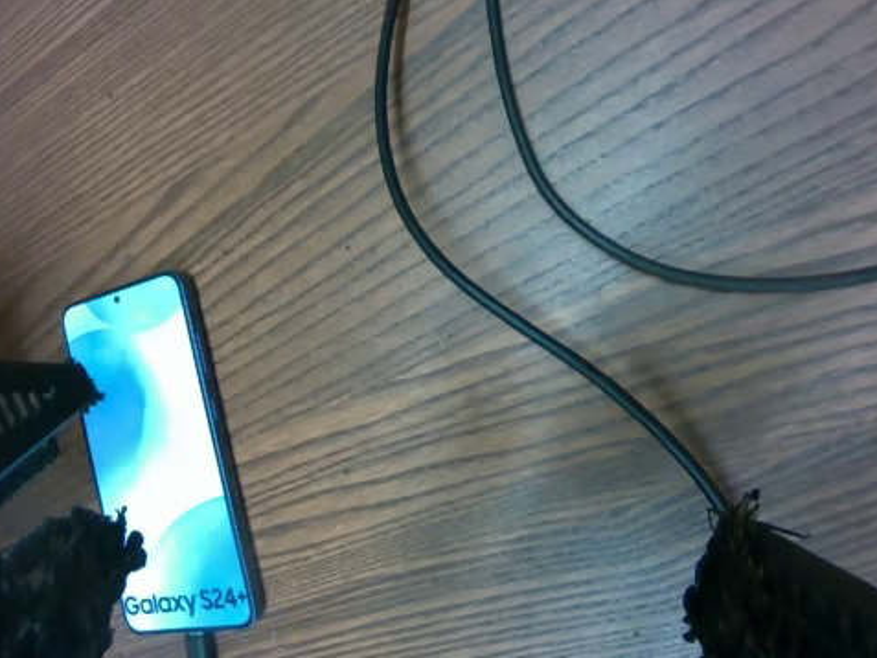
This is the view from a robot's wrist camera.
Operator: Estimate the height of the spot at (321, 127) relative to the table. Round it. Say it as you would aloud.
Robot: zero centimetres
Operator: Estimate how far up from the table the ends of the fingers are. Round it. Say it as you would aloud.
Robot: thirteen centimetres
